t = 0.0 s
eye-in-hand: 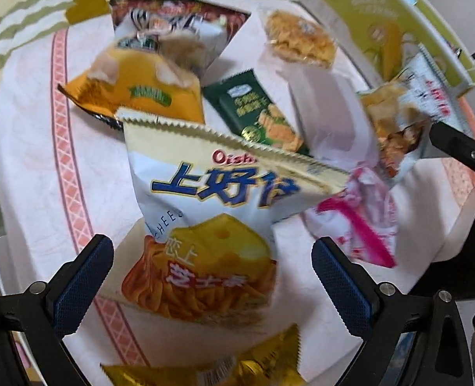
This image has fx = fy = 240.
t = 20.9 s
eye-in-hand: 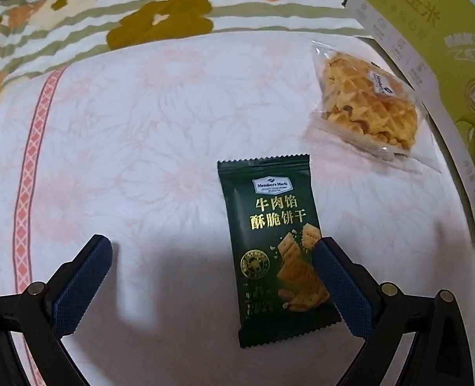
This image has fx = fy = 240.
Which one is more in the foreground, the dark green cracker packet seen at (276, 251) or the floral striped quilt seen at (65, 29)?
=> dark green cracker packet
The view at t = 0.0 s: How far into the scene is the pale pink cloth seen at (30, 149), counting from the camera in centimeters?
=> 13.4
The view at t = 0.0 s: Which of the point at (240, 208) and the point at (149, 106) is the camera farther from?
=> point at (149, 106)
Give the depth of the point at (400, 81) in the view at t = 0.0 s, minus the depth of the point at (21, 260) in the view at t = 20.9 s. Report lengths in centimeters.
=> 6.1
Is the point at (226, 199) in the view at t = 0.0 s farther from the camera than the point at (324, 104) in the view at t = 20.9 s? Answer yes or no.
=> No
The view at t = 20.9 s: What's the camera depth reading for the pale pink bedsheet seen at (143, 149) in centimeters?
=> 13.3
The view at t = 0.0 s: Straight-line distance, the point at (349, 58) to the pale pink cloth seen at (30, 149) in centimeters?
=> 36.6
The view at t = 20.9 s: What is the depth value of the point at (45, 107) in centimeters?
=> 13.7
